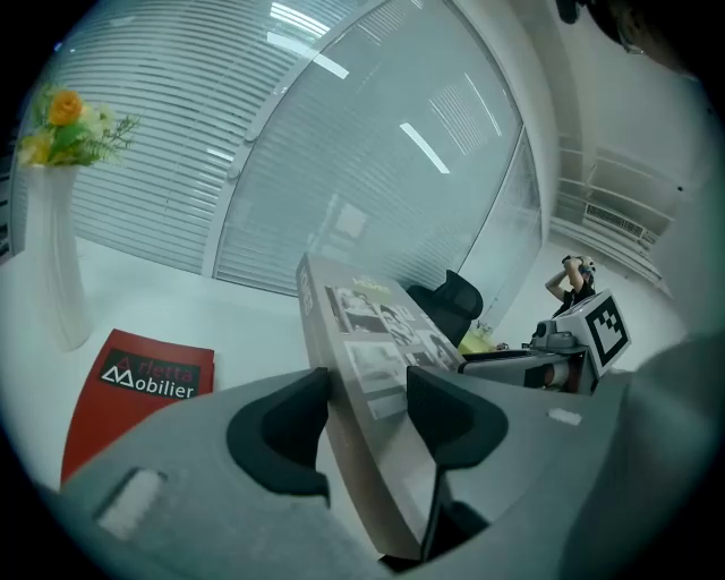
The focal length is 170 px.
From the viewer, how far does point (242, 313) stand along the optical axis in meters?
0.349

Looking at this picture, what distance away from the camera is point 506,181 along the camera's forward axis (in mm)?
801

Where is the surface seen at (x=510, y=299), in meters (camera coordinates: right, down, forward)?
(2.052, 0.193, 1.975)

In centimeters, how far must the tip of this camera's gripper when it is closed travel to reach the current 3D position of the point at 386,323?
3.8

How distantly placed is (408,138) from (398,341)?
642mm

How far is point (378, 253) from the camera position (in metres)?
0.632

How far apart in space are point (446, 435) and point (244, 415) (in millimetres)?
78

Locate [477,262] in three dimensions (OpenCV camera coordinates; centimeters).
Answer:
(74.9, -15.8, 100.9)

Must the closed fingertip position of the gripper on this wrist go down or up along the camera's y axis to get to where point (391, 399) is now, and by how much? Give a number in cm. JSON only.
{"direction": "down", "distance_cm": 1.9}

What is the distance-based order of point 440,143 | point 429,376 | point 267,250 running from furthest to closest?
point 440,143 > point 267,250 > point 429,376

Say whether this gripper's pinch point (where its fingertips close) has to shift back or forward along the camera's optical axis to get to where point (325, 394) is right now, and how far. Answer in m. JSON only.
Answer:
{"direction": "back", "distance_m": 0.022}

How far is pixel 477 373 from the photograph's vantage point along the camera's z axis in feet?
0.441

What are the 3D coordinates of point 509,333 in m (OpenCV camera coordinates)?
(2.180, 0.720, 2.074)

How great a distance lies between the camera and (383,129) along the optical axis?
1.358 ft

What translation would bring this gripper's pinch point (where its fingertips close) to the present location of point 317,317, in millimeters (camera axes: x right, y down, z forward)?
(-41, -31, 8)

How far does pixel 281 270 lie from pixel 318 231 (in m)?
0.163

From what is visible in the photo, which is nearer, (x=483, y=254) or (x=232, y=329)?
(x=232, y=329)

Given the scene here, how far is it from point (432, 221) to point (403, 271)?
0.248 metres

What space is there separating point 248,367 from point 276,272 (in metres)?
0.305

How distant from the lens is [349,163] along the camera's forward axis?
432 mm

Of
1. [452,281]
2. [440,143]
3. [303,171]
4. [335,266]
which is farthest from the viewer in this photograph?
[452,281]

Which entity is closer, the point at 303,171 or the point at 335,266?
the point at 335,266

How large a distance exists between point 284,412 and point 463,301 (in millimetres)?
882

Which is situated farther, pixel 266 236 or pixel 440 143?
pixel 440 143

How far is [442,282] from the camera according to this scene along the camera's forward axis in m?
0.918

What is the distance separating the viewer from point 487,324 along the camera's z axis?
1.500 m

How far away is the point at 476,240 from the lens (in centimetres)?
89.2
